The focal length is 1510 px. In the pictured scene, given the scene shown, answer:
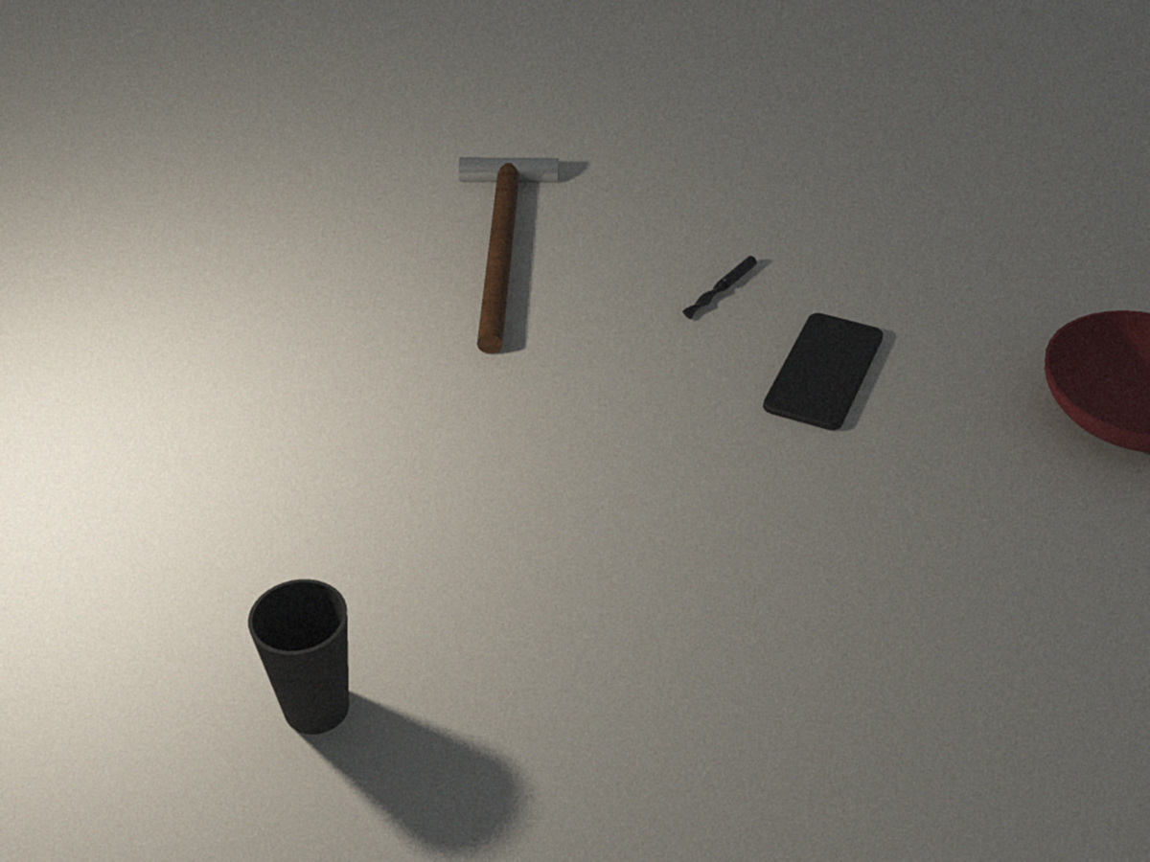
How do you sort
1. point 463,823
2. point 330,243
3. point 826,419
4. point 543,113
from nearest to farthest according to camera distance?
point 463,823 → point 826,419 → point 330,243 → point 543,113

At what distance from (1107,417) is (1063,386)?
48 mm

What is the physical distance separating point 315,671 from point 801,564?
0.42 m

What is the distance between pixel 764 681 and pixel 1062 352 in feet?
1.57

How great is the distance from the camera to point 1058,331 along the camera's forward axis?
1.40 meters

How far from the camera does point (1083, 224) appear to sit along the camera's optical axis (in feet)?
5.30

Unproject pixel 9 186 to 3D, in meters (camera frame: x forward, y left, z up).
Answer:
(1.690, 0.635, 0.275)

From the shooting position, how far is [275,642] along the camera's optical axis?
1.12m

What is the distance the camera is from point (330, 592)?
3.610 feet

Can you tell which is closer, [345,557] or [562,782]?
[562,782]

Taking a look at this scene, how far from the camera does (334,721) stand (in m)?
1.13

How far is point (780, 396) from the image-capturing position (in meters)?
1.40

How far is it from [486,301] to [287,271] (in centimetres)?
23.0

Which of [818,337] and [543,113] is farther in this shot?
[543,113]

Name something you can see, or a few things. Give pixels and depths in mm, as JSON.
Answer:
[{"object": "phone", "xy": [823, 372], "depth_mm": 1426}, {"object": "hammer", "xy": [501, 232], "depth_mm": 1571}]

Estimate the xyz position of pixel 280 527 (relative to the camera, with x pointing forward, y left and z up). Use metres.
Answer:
(1.294, 0.253, -0.083)

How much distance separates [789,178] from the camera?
1686 millimetres

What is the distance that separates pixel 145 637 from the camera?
1206mm
